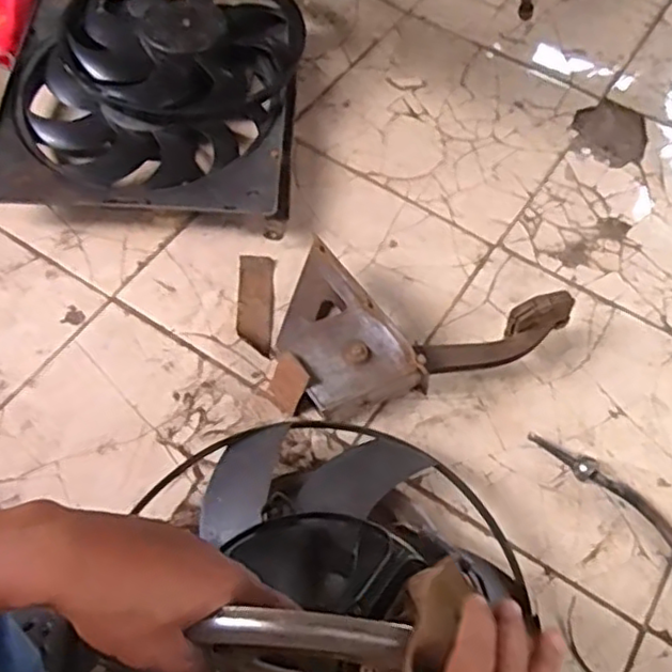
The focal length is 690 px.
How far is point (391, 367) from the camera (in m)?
0.900
